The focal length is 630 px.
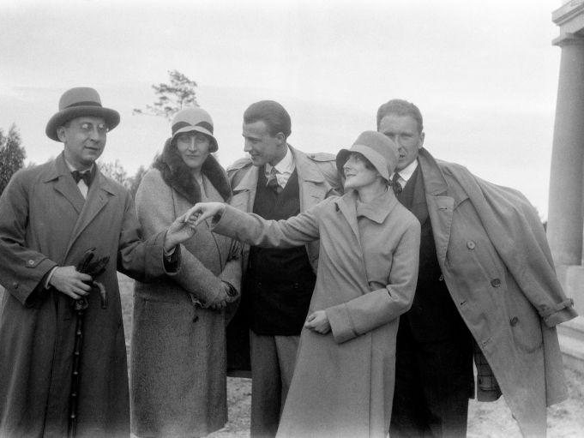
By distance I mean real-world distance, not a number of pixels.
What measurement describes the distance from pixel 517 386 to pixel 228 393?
308cm

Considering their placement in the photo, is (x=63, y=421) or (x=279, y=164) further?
(x=279, y=164)

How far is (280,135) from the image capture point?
3636 mm

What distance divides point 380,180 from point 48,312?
1714 millimetres

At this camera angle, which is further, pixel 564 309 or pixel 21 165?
pixel 21 165

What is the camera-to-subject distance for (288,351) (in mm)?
3459

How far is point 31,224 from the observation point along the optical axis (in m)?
2.99

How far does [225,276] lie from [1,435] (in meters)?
1.32

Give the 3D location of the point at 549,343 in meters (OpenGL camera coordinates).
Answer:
(1.41, -0.68, -3.47)

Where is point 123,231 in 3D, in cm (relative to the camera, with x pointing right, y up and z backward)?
(-86, -6, -322)

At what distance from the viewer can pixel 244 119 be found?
11.8ft

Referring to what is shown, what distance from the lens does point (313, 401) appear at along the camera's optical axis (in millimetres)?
2954

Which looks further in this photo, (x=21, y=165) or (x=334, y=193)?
(x=21, y=165)

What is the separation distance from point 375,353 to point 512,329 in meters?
0.91

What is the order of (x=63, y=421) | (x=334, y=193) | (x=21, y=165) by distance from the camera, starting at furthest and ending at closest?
(x=21, y=165) → (x=334, y=193) → (x=63, y=421)

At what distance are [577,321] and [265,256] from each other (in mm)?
5342

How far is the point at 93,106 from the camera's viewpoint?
311 cm

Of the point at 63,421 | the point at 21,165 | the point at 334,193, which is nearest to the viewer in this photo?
the point at 63,421

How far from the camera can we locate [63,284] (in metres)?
2.85

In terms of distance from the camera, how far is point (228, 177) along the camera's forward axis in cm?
379

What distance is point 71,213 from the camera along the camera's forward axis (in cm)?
303

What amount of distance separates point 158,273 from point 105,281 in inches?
10.2

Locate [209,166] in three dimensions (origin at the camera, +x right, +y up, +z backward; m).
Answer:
(-0.47, 0.30, -3.62)
